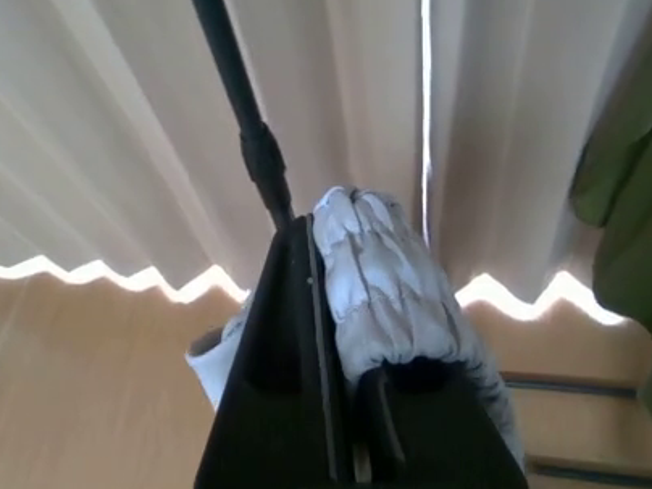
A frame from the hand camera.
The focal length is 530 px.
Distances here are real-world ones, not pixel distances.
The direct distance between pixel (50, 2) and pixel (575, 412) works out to 113.2 centimeters.
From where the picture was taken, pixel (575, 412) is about 106.2 centimeters away.
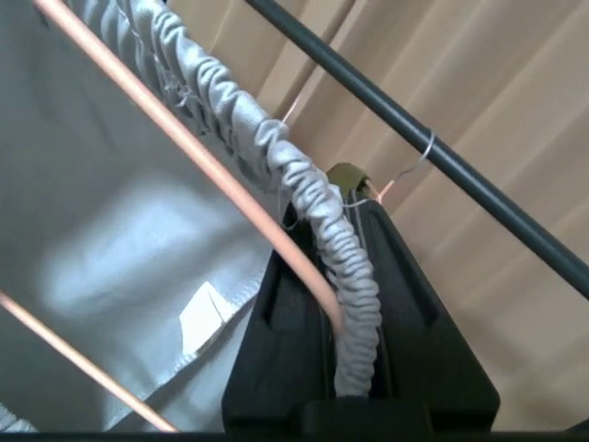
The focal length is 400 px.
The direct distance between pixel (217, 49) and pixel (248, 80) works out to 8.2 centimeters.
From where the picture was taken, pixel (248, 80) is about 71.3 centimeters away.
